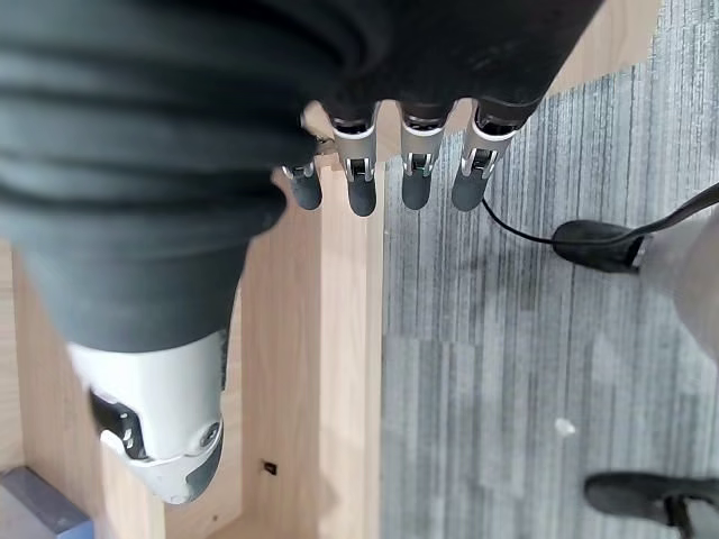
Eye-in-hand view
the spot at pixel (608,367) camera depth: 0.54 m
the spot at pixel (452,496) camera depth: 0.67 m
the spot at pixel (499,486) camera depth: 0.63 m
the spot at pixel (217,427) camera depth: 0.06 m
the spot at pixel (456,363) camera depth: 0.66 m
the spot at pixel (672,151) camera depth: 0.50 m
